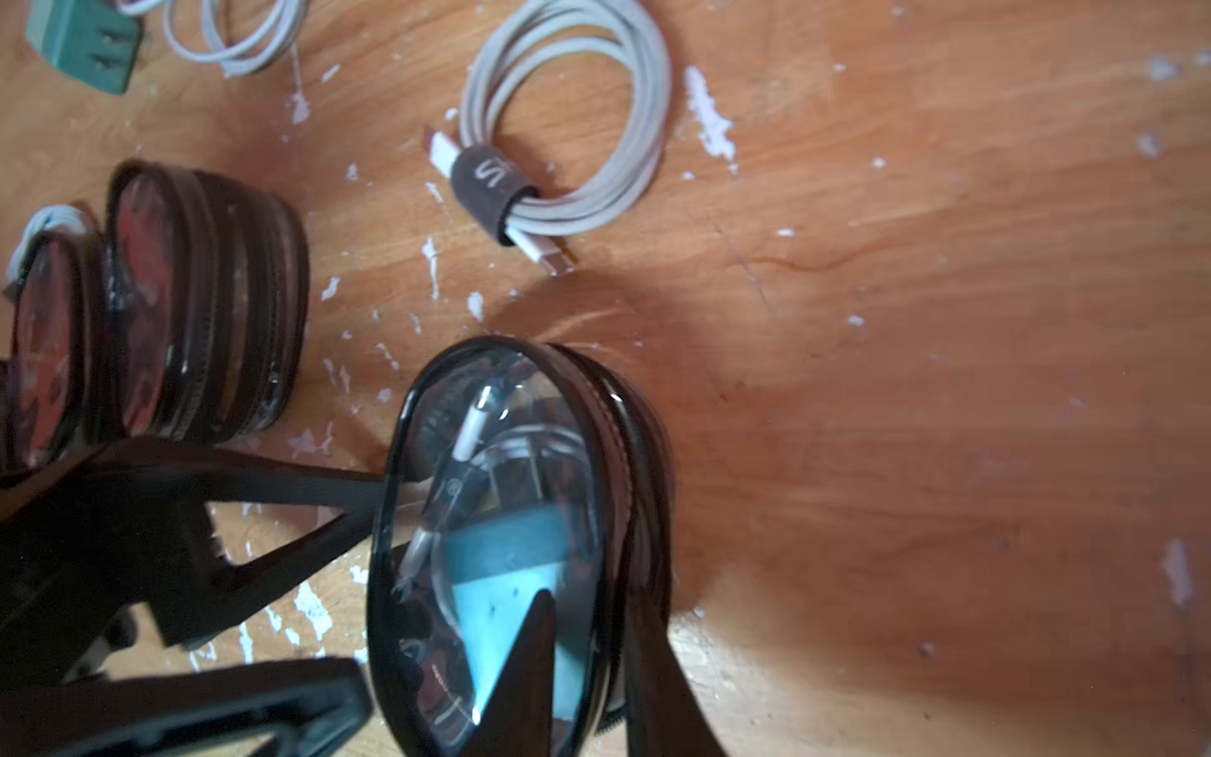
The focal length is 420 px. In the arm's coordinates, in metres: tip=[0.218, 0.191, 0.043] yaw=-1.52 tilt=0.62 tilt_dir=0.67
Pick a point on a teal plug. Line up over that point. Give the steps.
Teal plug: pixel (90, 56)
Going straight down, the gripper lands at: (595, 610)
Error right in the image ≈ -0.291 m
Error up in the image ≈ 0.203 m
Image right, in the arm's axes = (cos(yaw), sin(yaw)) = (cos(-1.52), sin(-1.52)) = (0.051, -0.999)
Image up, in the arm's axes = (-sin(yaw), cos(yaw)) = (0.999, 0.051)
Move = error right × image right + error up × image up = -0.291 × (0.051, -0.999) + 0.203 × (0.999, 0.051) = (0.188, 0.301) m
Goal = tip + move = (0.218, 0.191) + (0.188, 0.301) = (0.406, 0.492) m
Length of the move = √(0.188² + 0.301²) = 0.355 m
Lined up already (within 0.02 m)? 0.355 ≥ 0.02, so no
